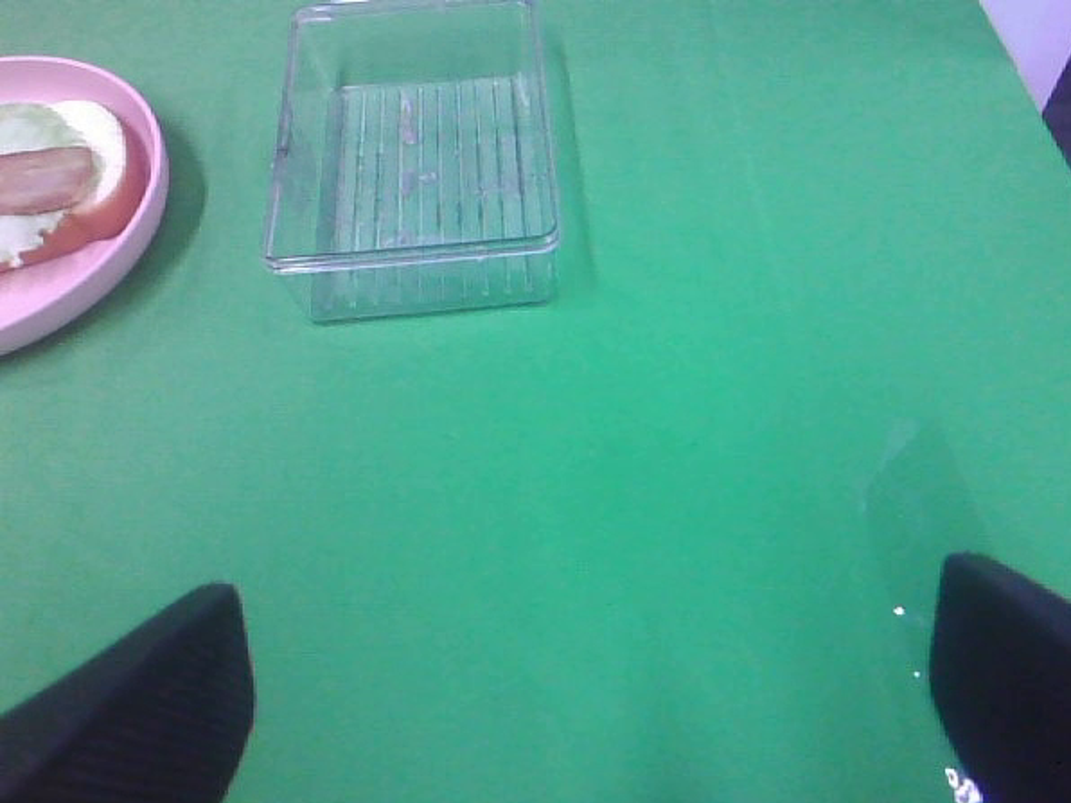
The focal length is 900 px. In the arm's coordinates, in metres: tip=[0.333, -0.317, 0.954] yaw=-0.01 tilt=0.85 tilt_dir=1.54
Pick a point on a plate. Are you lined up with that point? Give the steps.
Plate: at (45, 295)
Going straight down, the gripper lands at: (546, 782)
Offset right in the image ≈ -0.240 m
Offset up in the image ≈ 0.219 m
Image right, in the arm's axes = (cos(yaw), sin(yaw)) = (cos(-0.01), sin(-0.01)) = (1.000, -0.010)
Image up, in the arm's axes = (-sin(yaw), cos(yaw)) = (0.010, 1.000)
Move = offset right · image right + offset up · image up = -0.240 · (1.000, -0.010) + 0.219 · (0.010, 1.000) = (-0.238, 0.221) m
New position = tip + move = (0.333, -0.317) + (-0.238, 0.221) = (0.095, -0.096) m
Length of the move = √((-0.238)² + 0.221²) = 0.325 m
Lined up (within 0.02 m)? 0.325 ≥ 0.02, so no
